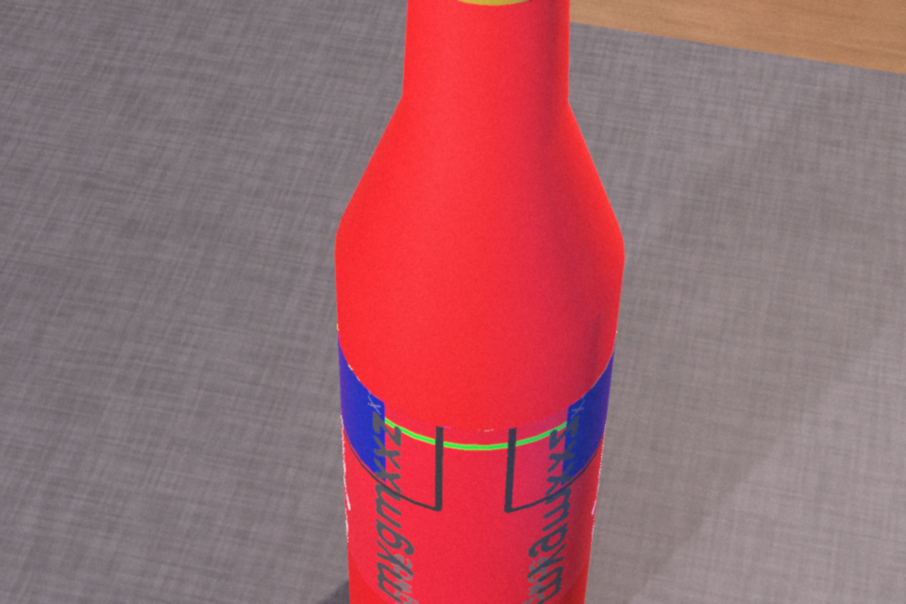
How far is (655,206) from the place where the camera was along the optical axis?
1.984 feet

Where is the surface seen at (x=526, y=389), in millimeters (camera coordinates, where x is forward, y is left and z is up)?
(390, -15, -18)

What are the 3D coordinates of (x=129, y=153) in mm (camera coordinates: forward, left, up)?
(617, 103, 47)

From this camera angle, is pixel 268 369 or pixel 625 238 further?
pixel 625 238

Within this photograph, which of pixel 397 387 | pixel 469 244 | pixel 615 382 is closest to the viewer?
pixel 469 244

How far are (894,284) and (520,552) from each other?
201 millimetres

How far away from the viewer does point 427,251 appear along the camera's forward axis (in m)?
0.372

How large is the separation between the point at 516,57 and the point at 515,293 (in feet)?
0.170

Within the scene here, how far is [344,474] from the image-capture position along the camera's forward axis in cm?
44.9

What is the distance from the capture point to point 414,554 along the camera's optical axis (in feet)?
1.428

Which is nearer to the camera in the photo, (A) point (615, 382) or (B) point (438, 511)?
(B) point (438, 511)

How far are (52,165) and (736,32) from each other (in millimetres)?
1503

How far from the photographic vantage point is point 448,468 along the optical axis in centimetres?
40.8

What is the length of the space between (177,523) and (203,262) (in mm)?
96

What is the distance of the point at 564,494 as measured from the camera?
16.78 inches

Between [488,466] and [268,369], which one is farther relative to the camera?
[268,369]

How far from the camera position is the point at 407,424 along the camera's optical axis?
40.2 centimetres

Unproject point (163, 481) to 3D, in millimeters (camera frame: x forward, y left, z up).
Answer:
(530, 79, -49)

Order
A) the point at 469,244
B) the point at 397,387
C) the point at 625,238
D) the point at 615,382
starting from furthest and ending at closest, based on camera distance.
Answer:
the point at 625,238
the point at 615,382
the point at 397,387
the point at 469,244

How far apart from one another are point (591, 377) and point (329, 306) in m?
0.184

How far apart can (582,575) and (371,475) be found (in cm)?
7.0

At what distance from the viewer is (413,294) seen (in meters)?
0.378

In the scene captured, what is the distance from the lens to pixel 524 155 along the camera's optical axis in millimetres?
361
